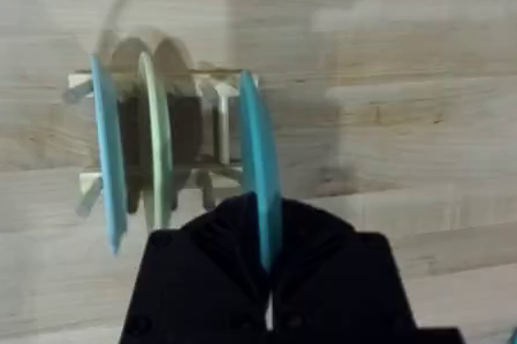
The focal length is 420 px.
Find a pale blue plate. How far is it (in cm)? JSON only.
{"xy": [107, 150], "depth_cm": 20.4}
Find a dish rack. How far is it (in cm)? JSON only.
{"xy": [204, 104], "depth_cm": 30.8}
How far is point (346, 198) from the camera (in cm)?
35.7
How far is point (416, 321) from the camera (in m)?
0.41
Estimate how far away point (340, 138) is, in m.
0.34
